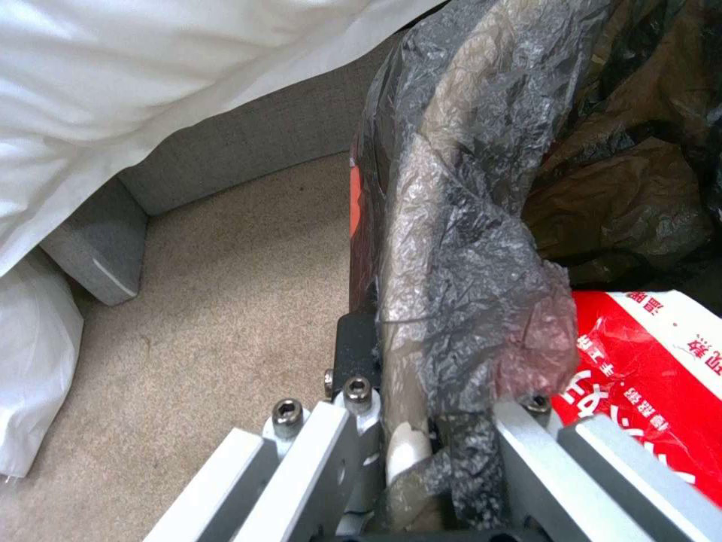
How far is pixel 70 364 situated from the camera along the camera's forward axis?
484mm

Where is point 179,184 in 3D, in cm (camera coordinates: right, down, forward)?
(-28.9, -10.3, 58.0)

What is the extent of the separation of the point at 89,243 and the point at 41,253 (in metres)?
0.061

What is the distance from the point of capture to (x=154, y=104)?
0.345 meters

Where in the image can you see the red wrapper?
(646, 362)

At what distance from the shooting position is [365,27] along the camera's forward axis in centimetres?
32.1

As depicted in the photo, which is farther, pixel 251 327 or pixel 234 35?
pixel 251 327

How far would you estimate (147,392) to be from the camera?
45.8 cm

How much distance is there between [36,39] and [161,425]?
0.310m

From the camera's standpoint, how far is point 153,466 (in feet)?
1.346

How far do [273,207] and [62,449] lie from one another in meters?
0.349

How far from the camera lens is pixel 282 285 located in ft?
1.587

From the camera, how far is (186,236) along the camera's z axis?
568mm

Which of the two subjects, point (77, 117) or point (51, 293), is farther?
point (51, 293)

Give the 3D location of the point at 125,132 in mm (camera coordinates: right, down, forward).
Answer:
(-237, -104, 364)

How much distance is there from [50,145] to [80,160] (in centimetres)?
3.0

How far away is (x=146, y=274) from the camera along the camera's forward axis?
55.2 centimetres

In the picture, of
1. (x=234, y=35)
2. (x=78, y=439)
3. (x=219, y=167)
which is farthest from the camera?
(x=219, y=167)
